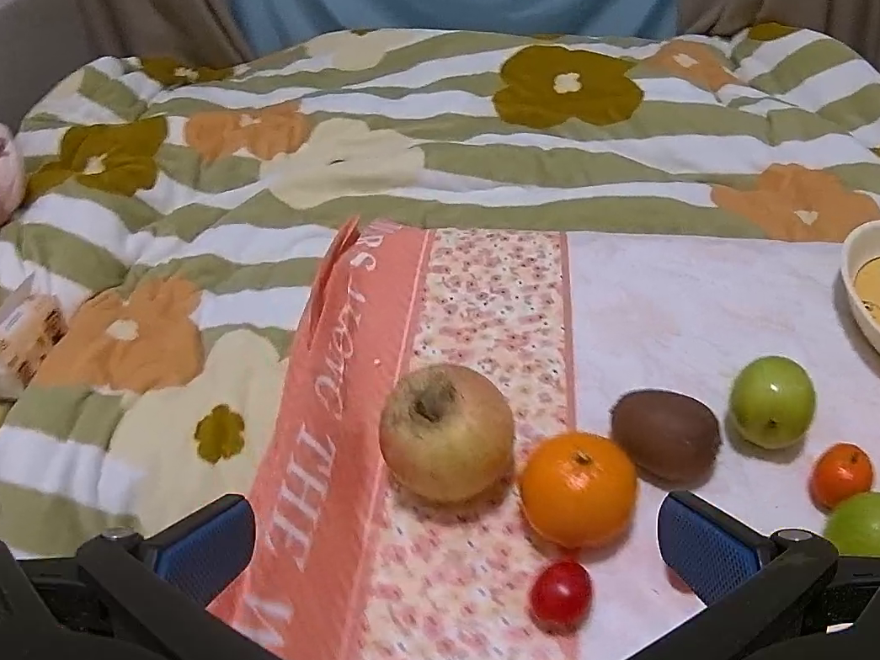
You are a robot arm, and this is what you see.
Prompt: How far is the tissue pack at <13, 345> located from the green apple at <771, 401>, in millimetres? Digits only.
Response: 782

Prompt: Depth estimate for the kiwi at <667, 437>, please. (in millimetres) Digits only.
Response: 327

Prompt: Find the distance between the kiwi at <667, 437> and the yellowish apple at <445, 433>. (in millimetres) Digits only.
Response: 121

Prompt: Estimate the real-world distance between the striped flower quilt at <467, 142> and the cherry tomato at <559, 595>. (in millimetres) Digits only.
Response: 814

